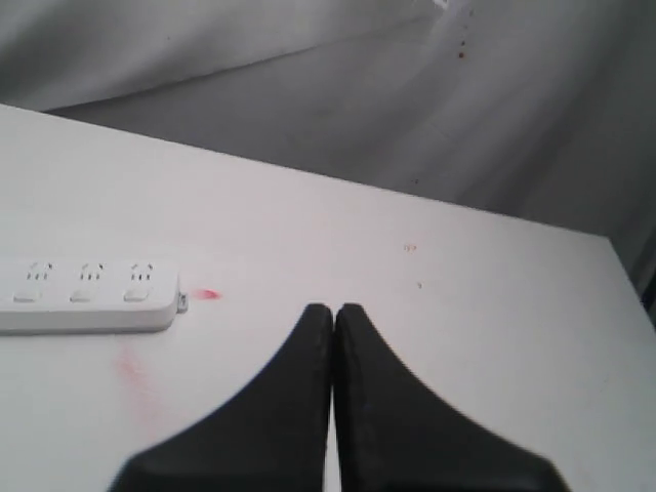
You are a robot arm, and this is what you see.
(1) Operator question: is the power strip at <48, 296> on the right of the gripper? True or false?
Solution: False
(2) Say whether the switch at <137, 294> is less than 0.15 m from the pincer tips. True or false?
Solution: False
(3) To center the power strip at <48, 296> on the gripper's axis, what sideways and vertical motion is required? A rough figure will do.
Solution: 0.23 m to the left and 0.13 m down
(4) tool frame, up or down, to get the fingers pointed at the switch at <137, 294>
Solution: Down
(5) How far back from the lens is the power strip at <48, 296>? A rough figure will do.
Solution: 0.43 m
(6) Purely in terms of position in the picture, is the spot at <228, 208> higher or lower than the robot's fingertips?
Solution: Higher
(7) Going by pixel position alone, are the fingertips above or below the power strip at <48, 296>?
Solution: Below
